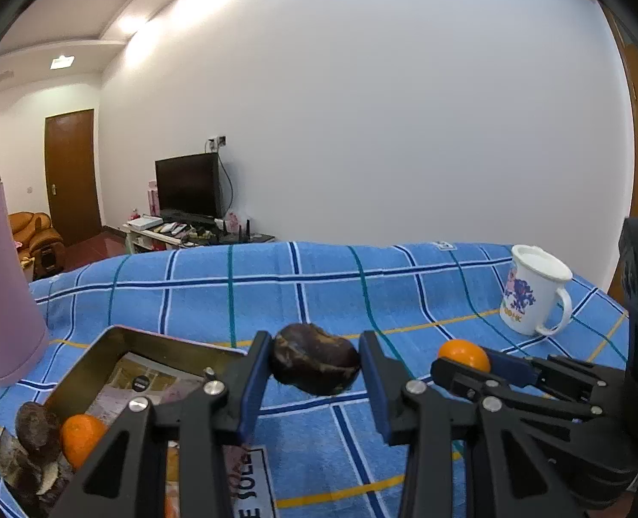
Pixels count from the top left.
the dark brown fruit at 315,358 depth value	9.9 centimeters
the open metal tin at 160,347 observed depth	18.7 centimeters
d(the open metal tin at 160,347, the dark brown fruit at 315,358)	16.6 centimeters
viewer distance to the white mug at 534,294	23.7 centimeters
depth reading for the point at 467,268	33.9 centimeters
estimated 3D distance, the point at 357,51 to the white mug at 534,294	135.2 centimeters
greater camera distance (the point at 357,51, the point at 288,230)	the point at 288,230
